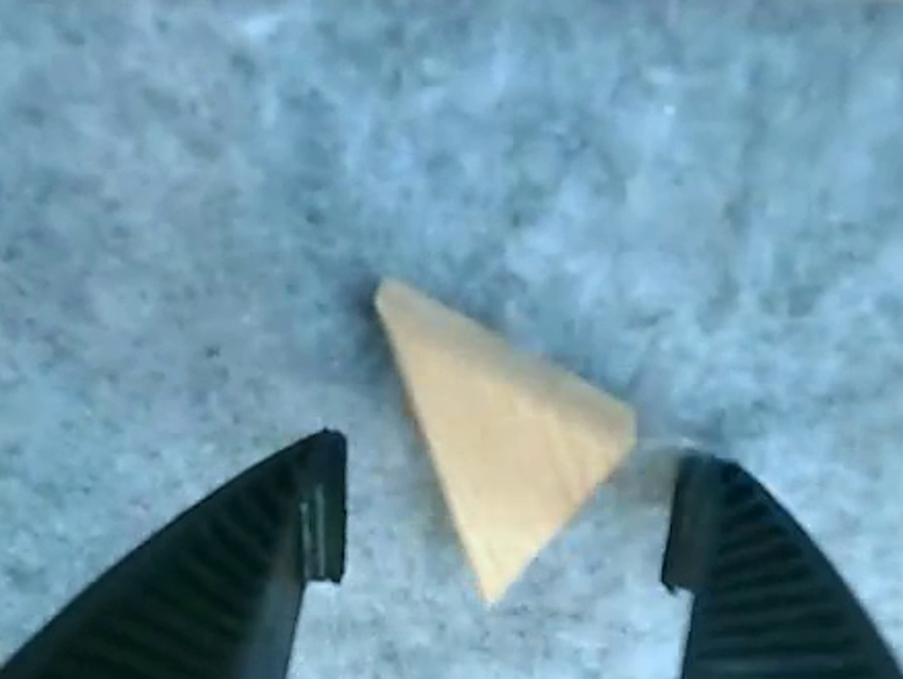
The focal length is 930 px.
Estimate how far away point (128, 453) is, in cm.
13.0
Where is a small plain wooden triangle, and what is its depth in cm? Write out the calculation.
Location: (520, 434)
Edge pixels: (429, 445), (587, 384)
Apparent size = √((587 - 429)² + (445 - 384)²) = 169 px
Real size ≈ 2.0 cm
Distance from the camera = focal length · real size / apparent size = 930 · 2.0 / 169 = 11.0 cm
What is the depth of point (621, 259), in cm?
10.5
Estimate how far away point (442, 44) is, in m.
0.10
